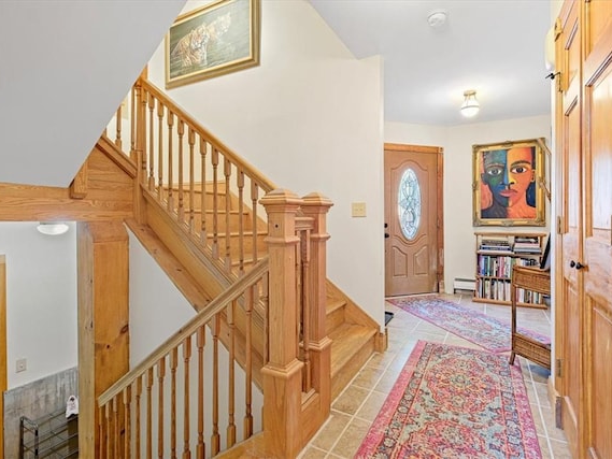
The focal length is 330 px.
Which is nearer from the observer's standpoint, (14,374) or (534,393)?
(534,393)

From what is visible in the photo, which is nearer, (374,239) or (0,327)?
(374,239)

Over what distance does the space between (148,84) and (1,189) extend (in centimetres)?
115

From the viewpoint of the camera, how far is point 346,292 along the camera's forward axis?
2852 mm

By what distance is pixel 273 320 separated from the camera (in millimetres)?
1519

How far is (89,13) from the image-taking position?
50.8 inches

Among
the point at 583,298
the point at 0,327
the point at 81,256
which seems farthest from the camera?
the point at 0,327

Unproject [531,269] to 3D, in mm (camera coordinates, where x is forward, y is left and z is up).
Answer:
(2182, -1527, -269)

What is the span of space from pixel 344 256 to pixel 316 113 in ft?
4.18

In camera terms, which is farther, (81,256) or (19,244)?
(19,244)

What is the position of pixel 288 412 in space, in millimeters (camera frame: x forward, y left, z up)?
(1476, 74, -816)

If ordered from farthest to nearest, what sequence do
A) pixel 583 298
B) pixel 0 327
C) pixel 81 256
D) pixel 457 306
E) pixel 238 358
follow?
1. pixel 457 306
2. pixel 0 327
3. pixel 81 256
4. pixel 238 358
5. pixel 583 298

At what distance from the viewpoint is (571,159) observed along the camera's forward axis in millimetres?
1442

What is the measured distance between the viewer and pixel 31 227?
355 centimetres

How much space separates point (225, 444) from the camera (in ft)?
6.80

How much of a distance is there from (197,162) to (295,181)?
117 cm

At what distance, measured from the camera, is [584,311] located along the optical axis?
4.13 ft

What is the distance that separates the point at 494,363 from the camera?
7.80ft

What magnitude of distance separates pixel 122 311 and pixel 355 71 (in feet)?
8.62

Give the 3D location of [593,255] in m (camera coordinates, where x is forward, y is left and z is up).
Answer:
(1.16, -1.03, -0.09)

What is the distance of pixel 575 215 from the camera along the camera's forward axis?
1376 millimetres

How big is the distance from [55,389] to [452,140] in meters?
5.86

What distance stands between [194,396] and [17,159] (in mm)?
1720
